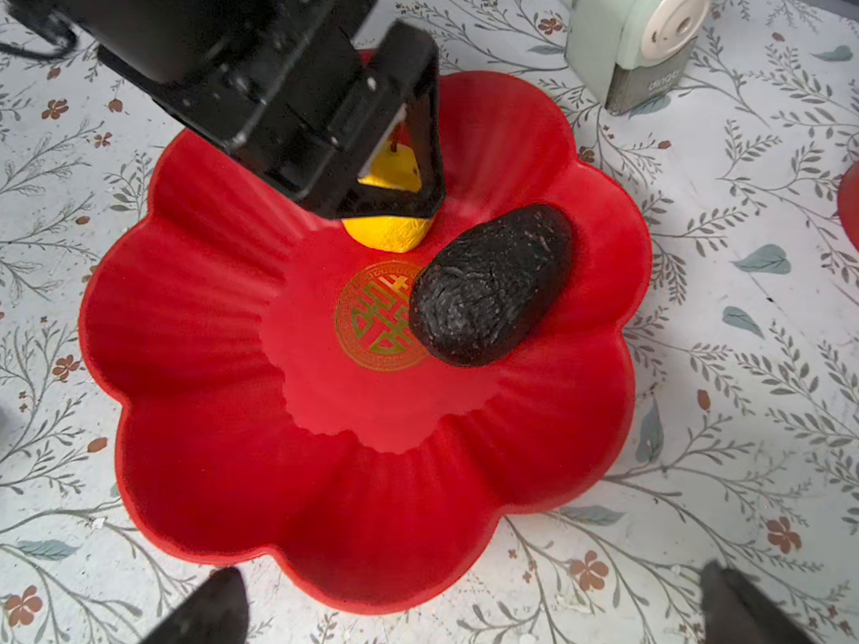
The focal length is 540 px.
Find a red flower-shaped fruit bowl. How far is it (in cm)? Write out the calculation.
Position in the image: (371, 530)
Edges: (121, 410), (645, 295)
Size in pixels = √((645 - 121)² + (410 - 295)²) = 536 px
Physical size ≈ 22.5 cm
Distance = focal length × physical size / size in pixels = 540 × 22.5 / 536 = 22.7 cm
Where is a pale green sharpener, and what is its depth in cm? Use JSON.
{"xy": [641, 7], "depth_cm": 27.6}
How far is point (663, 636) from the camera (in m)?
0.230
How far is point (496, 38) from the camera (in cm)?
37.2
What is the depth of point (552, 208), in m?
0.264
